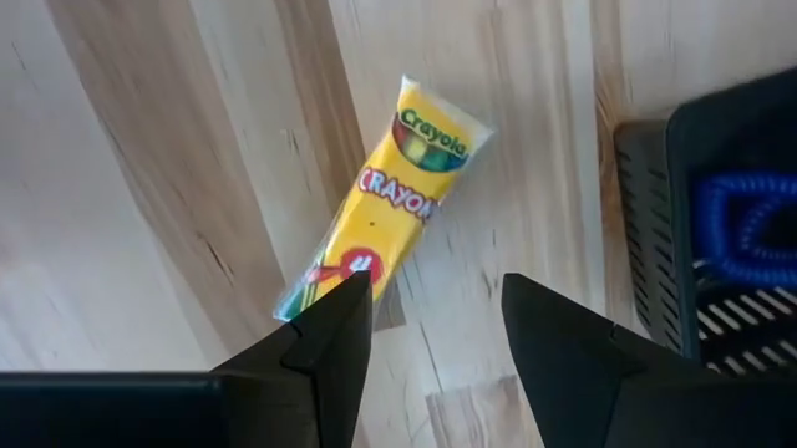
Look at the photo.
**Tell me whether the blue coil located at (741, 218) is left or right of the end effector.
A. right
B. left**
A. right

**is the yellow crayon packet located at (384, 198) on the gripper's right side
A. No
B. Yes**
A. No

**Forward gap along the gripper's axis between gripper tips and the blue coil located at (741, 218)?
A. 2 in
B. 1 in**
A. 2 in

